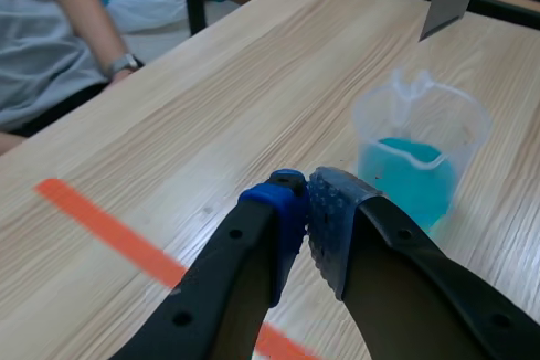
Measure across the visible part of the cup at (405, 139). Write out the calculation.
Actual span ≈ 9.3 cm
Endpoints: (352, 110), (464, 172)
Apparent span = sqrt((464 - 352)^2 + (172 - 110)^2) = 128 px
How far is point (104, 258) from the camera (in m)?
0.329
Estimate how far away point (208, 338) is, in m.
0.055
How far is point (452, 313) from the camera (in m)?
0.060
